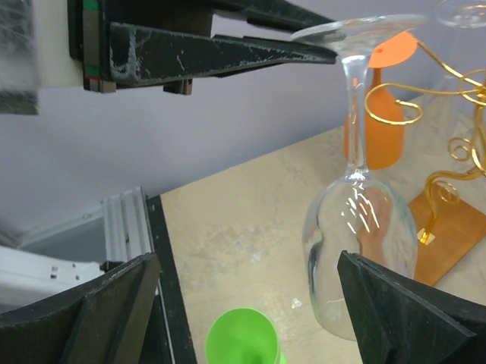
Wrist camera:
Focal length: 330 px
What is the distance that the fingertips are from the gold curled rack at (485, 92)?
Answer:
12.6in
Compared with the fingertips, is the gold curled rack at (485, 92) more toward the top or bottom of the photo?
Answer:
top
